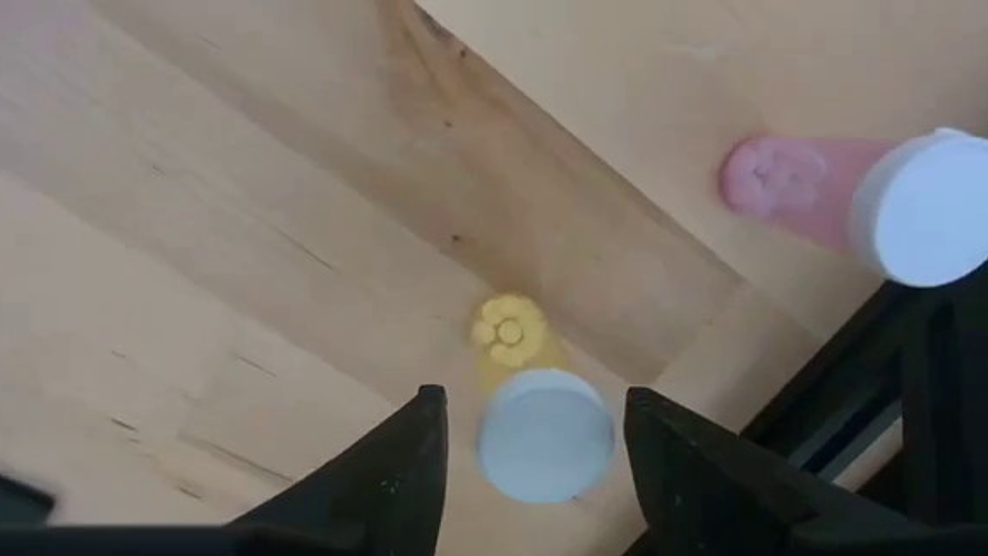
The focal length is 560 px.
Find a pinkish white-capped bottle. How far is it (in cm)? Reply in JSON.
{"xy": [901, 203], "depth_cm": 9.2}
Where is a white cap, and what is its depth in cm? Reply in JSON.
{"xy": [939, 191], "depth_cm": 9.1}
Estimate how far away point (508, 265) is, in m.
0.156
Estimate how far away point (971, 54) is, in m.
0.148
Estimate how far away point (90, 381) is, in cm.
15.6
